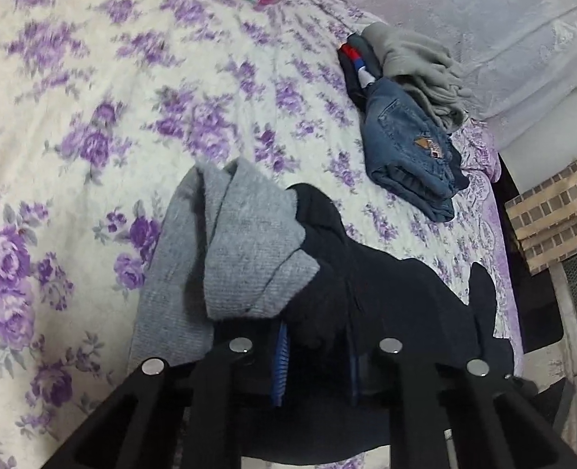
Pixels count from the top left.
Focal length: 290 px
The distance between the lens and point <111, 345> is 98 millimeters.
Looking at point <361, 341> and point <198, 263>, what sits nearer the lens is point <361, 341>.
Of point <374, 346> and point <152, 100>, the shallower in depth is point <374, 346>.
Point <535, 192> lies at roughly 695 millimeters from the camera.
